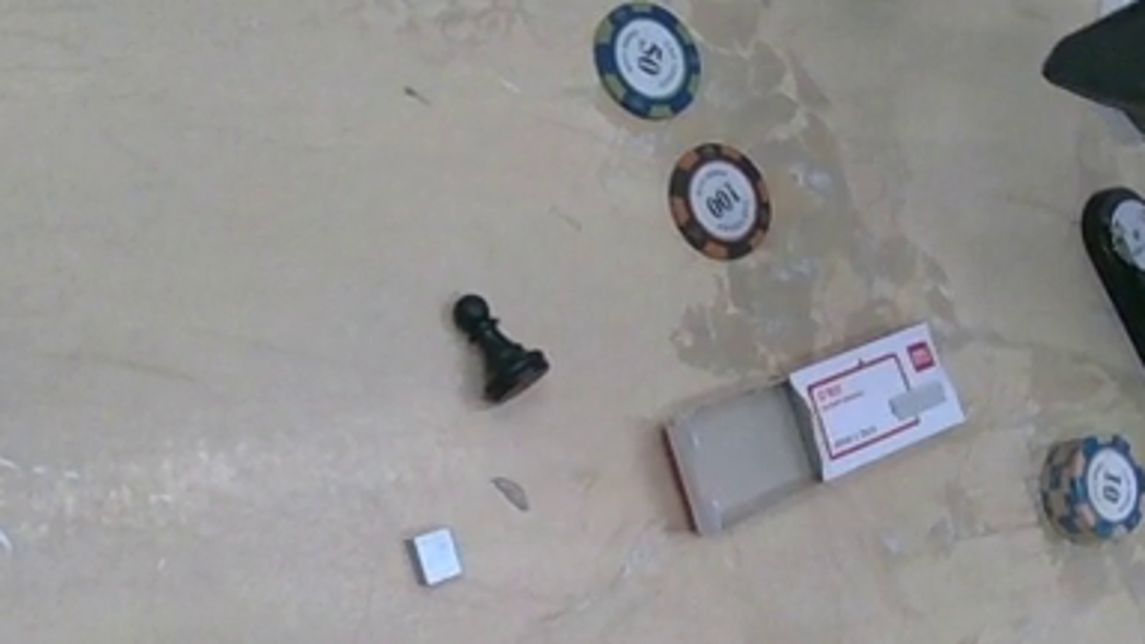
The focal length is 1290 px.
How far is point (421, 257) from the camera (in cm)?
38.5
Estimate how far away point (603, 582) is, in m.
0.403
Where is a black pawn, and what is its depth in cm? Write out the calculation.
Position in the image: (517, 365)
Opposite edges: (453, 315), (527, 388)
Apparent size = √((527 − 453)² + (388 − 315)²) = 104 px
Physical size ≈ 3.2 cm
Depth = focal length × physical size ÷ apparent size = 1290 × 3.2 ÷ 104 = 39.7 cm
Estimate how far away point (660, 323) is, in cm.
42.0
